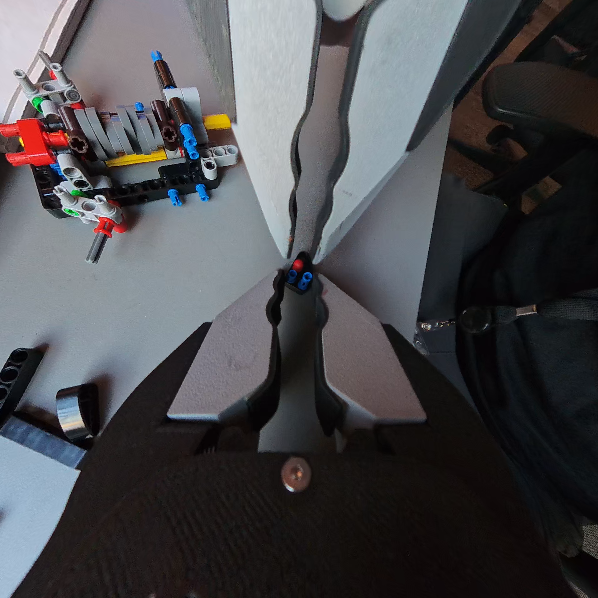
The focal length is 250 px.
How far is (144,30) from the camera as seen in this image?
0.177 metres

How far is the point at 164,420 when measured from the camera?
6.3 cm

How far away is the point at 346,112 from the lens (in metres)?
0.083

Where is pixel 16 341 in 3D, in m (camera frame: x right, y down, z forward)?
(-0.133, 0.020, 0.118)

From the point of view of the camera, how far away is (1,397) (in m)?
0.109

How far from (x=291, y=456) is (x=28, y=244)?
16.9 cm

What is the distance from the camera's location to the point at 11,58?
0.146 m

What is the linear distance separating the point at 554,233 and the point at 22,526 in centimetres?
40.6

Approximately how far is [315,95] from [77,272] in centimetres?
20.5

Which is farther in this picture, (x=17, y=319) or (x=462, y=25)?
(x=17, y=319)

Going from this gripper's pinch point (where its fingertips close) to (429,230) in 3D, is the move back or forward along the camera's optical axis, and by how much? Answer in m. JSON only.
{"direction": "forward", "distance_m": 0.036}

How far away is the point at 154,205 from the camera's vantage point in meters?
0.148

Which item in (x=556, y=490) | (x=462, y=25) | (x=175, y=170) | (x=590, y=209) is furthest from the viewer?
(x=556, y=490)

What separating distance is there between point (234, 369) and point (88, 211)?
0.387 feet

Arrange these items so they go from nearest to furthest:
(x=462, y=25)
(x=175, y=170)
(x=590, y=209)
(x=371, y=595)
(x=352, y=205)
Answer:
(x=371, y=595), (x=462, y=25), (x=352, y=205), (x=175, y=170), (x=590, y=209)

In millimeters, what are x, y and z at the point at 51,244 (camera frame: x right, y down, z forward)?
(-130, -28, 131)

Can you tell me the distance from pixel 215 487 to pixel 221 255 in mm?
123

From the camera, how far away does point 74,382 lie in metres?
0.119

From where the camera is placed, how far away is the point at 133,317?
13.2 centimetres

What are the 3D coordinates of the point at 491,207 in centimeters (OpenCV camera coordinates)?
(26.8, -12.7, 35.0)

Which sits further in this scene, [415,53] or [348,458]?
[415,53]

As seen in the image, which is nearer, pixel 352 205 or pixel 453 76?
pixel 453 76

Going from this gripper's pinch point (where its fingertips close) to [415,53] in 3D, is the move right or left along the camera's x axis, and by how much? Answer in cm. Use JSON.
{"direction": "right", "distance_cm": 3.4}

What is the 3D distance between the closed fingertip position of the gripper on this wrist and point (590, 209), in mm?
264

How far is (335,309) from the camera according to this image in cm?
10.2

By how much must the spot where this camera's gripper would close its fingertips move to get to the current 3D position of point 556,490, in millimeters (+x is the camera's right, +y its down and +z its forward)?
(248, 199, 89)

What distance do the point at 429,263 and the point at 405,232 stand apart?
155mm
